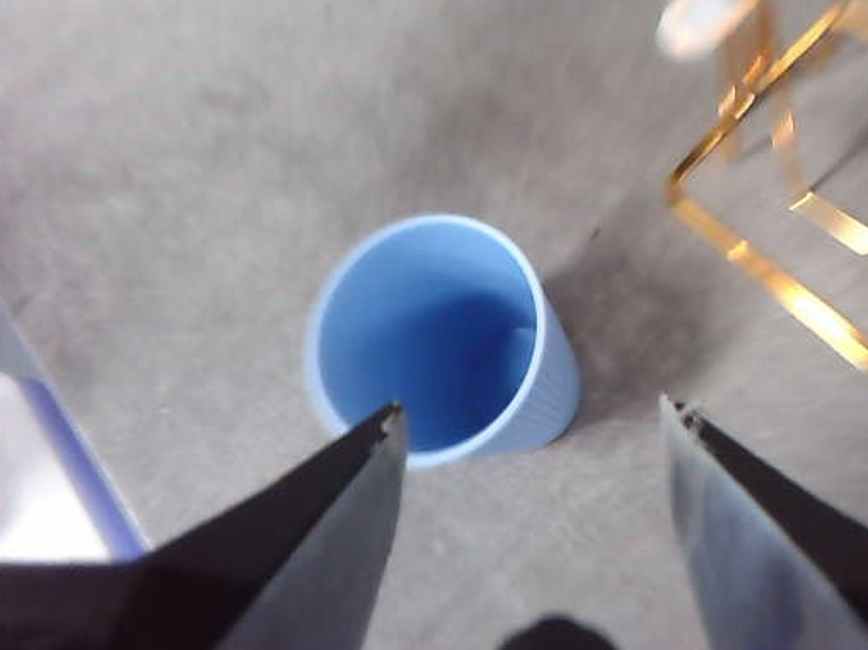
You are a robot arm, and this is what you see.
**Question:** What is the projected distance from the fingertips to the upright ribbed blue plastic cup at (440, 336) along the approach direction in cm?
**Answer:** Roughly 17.3 centimeters

**Question:** What left-right shift would put the TCP in line with the upright ribbed blue plastic cup at (440, 336) in cm?
**Answer:** 4.4 centimeters to the left

